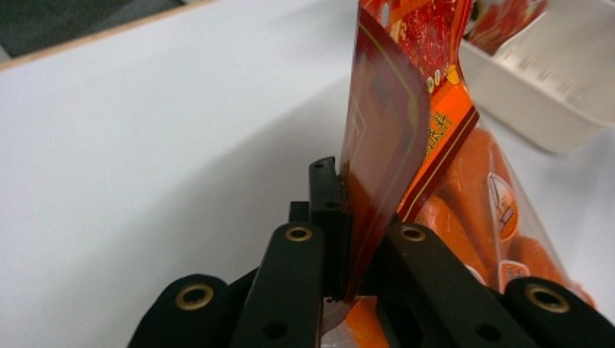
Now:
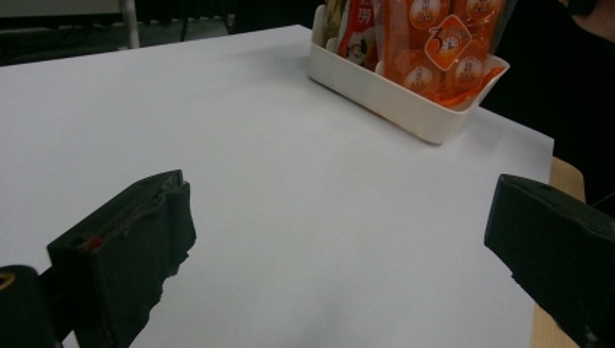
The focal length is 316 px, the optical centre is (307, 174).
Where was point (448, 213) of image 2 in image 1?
[579, 272]
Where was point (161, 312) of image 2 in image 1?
out of view
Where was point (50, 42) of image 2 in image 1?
out of view
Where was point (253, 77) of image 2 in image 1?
[321, 52]
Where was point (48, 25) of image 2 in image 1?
out of view
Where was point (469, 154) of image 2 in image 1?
[595, 166]
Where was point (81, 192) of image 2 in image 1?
[149, 272]
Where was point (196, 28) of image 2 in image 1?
out of view
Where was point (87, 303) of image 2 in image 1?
on the gripper
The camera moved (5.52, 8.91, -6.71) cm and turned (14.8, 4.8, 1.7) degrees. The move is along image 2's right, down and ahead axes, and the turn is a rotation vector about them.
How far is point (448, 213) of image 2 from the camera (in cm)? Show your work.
Same point in image 1: (579, 272)
Lens distortion: small
With the camera's turn undone = (579, 272) rotated by (-14.8, -4.8, -1.7) degrees = (568, 352)
Disparity in y = 352 − 213 = 139 px
Pixels from centre = 352 − 174 = 178 px
Depth = (focal length × move down − pixels from centre × move ahead) / disparity = (316 × 8.91 − 178 × (-6.71)) / 139 = (2815.56 − (-1194.38)) / 139 = 4009.94 / 139 = 28.8 cm
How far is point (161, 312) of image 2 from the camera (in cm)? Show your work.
Same point in image 1: out of view, so can't triangulate
Depth by eye ≈ 16.8 cm
